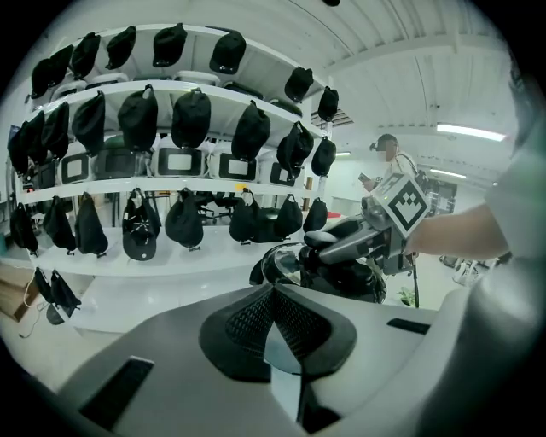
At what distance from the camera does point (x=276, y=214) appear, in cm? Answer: ~91.8 cm
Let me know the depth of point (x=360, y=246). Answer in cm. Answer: ~17.0 cm
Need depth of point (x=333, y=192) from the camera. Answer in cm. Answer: ~420.4 cm
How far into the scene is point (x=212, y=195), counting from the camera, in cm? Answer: ~231.8 cm
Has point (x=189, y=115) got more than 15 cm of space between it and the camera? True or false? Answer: true
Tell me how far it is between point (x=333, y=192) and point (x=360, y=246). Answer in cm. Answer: ~462.4 cm
